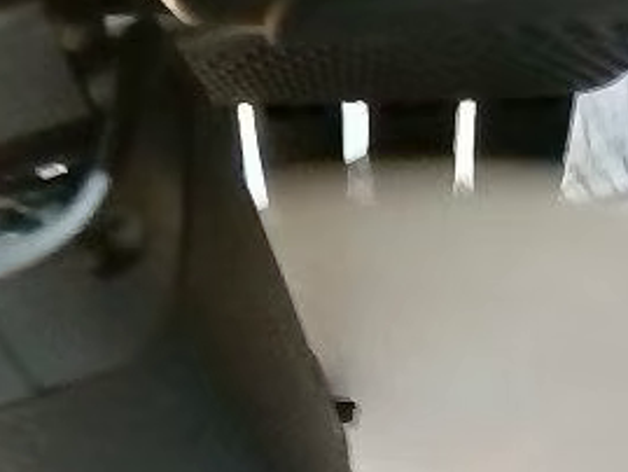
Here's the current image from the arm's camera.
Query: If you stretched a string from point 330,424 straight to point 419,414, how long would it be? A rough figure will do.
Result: 7 cm
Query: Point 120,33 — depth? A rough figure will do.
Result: 6 cm
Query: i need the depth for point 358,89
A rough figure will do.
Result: 9 cm
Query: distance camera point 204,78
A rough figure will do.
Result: 8 cm
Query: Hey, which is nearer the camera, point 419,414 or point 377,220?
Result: point 377,220
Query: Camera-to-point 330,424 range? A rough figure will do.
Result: 8 cm
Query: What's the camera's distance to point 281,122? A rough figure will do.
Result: 12 cm
